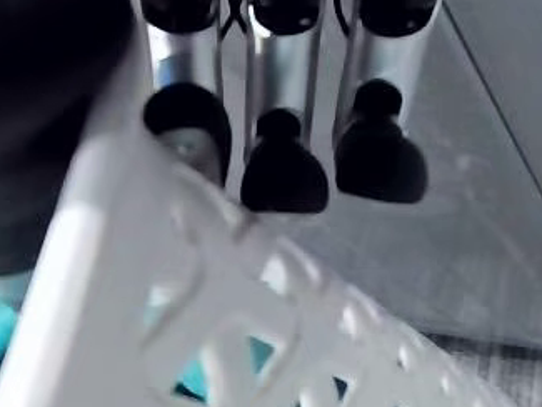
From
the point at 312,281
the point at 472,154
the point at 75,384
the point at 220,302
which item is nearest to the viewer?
the point at 75,384

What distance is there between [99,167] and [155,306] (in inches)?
0.77

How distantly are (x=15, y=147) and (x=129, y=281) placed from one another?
2.2 cm

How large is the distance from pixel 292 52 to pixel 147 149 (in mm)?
48

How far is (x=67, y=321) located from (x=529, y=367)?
533mm

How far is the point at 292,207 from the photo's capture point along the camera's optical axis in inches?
4.40

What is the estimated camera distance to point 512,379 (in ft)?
1.620

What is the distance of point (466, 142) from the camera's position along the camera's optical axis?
226 mm

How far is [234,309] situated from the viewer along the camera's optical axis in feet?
0.267

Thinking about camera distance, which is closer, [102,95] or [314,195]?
[102,95]

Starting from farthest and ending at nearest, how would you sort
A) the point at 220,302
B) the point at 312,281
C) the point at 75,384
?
the point at 312,281
the point at 220,302
the point at 75,384

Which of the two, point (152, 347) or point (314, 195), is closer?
point (152, 347)

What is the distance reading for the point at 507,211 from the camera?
26.8cm

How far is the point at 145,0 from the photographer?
97 millimetres

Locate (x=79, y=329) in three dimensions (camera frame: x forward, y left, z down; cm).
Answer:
(5.9, 2.2, 1.5)

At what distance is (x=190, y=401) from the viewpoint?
7.7 centimetres

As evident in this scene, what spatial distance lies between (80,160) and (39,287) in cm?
1.7

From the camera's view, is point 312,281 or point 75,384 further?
point 312,281

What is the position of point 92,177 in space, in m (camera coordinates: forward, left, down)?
(0.066, 0.023, -0.003)

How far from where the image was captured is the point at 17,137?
0.065 m

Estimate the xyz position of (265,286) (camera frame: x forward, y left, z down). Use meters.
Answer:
(0.089, 0.001, 0.014)

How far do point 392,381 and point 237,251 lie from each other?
63mm

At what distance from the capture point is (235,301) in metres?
0.082
